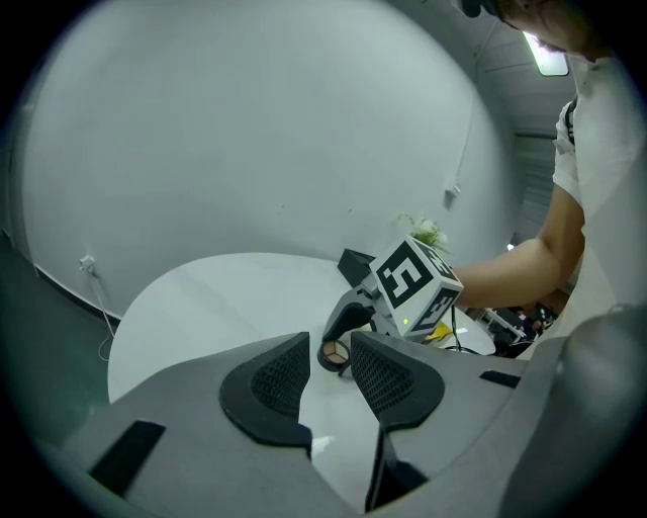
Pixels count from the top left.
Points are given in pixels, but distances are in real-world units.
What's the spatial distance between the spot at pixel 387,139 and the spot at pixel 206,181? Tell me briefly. Around 66.8 cm.
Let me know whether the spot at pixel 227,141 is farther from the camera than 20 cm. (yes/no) Yes
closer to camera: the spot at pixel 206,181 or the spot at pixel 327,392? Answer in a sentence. The spot at pixel 327,392 sits closer.
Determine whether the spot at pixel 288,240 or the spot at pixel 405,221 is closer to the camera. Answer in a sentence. That would be the spot at pixel 288,240.
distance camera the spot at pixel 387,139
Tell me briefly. Roughly 48.5 cm from the viewpoint.
